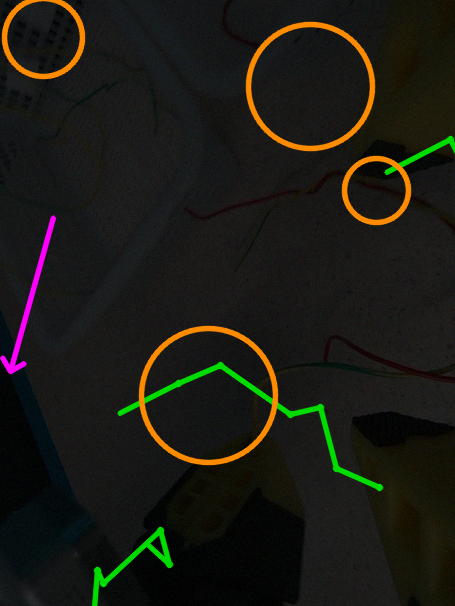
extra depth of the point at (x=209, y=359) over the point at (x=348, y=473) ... 7.4 cm
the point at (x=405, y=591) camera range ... 6.6 cm
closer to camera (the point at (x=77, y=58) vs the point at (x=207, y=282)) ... The point at (x=207, y=282)
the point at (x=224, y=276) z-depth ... 34.2 cm
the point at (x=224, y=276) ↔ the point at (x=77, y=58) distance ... 32.0 cm
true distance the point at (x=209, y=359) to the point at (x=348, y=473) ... 15.7 cm
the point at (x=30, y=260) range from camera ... 38.0 cm
